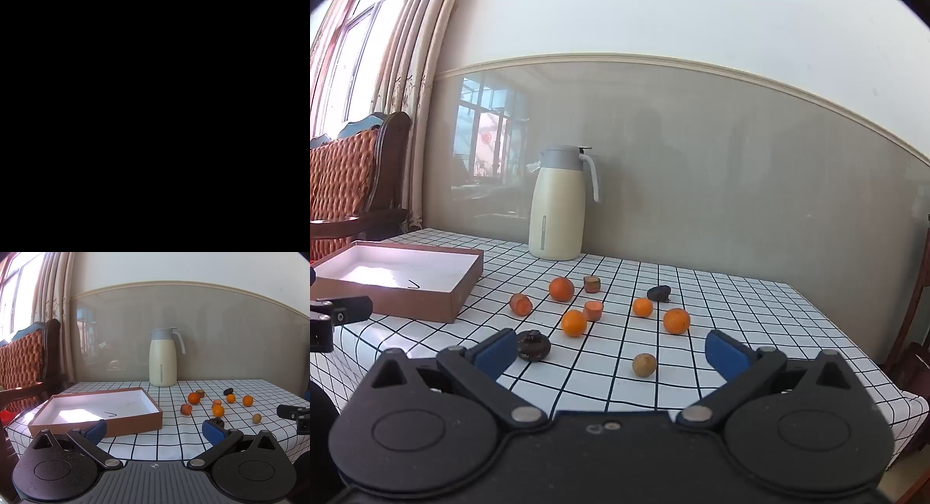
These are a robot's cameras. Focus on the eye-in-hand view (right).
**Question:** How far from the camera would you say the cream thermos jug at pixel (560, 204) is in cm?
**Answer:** I'd estimate 63.5 centimeters.

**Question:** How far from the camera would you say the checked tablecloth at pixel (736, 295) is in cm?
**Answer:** I'd estimate 58.9 centimeters.

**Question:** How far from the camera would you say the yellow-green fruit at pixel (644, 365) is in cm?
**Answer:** I'd estimate 29.0 centimeters.

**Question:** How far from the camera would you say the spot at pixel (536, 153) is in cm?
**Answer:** I'd estimate 74.9 centimeters.

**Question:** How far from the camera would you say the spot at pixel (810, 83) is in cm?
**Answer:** I'd estimate 58.5 centimeters.

